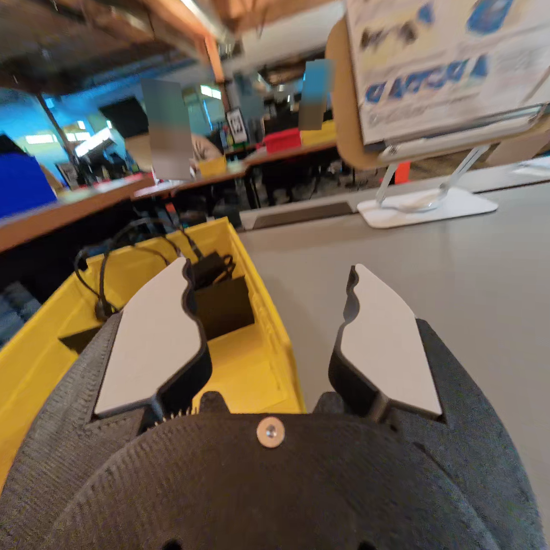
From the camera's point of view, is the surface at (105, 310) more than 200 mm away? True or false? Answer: True
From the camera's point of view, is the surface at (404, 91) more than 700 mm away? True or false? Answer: False
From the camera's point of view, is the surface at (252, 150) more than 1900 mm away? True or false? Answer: True
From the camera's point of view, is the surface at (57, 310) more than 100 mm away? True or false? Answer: True
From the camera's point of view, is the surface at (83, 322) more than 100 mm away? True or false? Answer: True
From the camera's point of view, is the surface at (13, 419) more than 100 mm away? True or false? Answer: True
